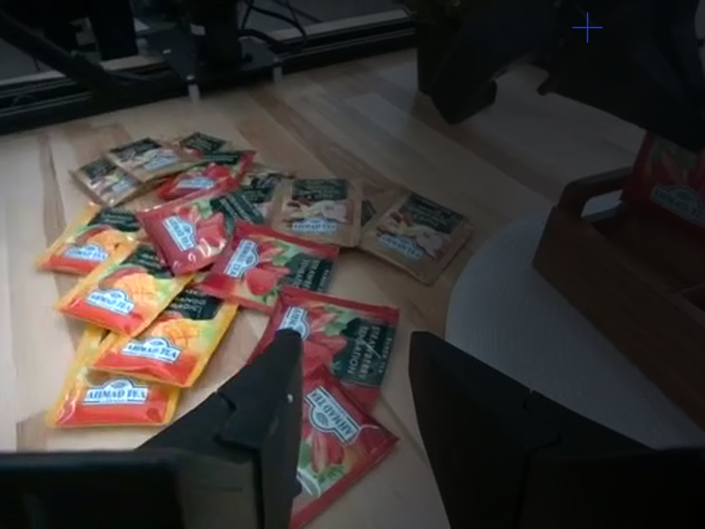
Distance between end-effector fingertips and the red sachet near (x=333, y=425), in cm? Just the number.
13.4
